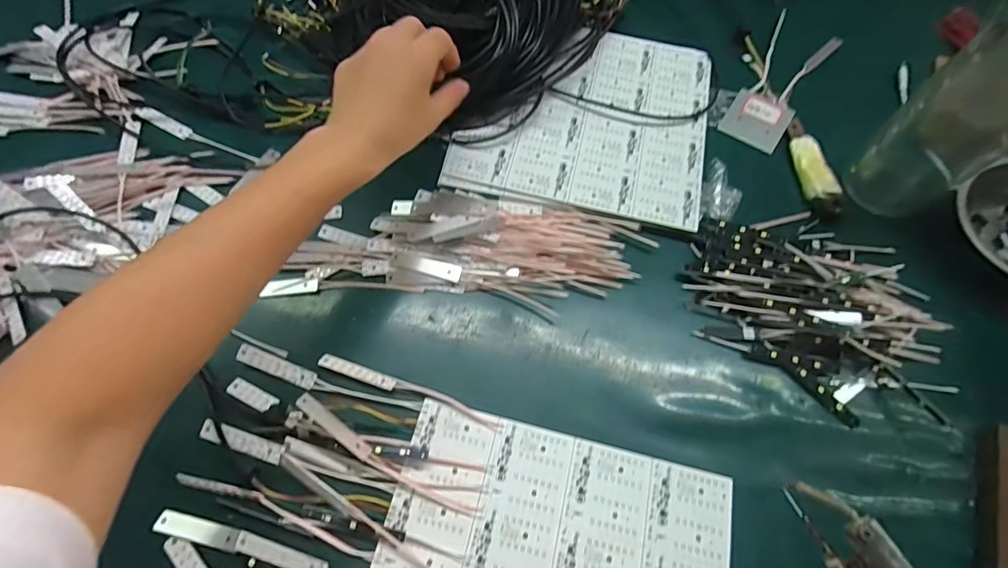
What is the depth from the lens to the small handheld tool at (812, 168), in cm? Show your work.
Opposite edges: (791, 121), (838, 214)
Physical size parallel to the image plane ≈ 9.9 cm
Apparent size = √((838 - 791)² + (214 - 121)²) = 104 px
Focal length ≈ 480 px
Distance = focal length · physical size / apparent size = 480 · 9.9 / 104 = 45.7 cm
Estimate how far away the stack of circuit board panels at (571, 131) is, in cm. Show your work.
Opposite edges: (447, 148), (701, 196)
Physical size parallel to the image plane ≈ 25.2 cm
Apparent size = √((701 - 447)² + (196 - 148)²) = 258 px
Distance = focal length · physical size / apparent size = 480 · 25.2 / 258 = 46.9 cm
